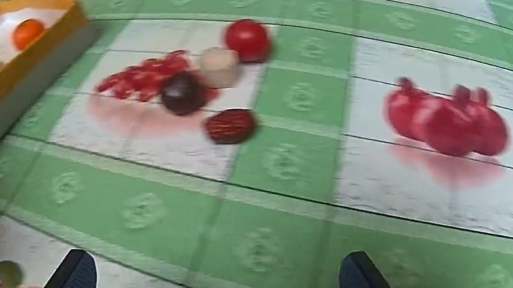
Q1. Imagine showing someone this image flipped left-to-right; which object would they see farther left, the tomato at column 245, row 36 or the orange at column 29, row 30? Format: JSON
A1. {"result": "the tomato"}

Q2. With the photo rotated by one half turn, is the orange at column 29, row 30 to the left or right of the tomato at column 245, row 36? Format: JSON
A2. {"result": "right"}

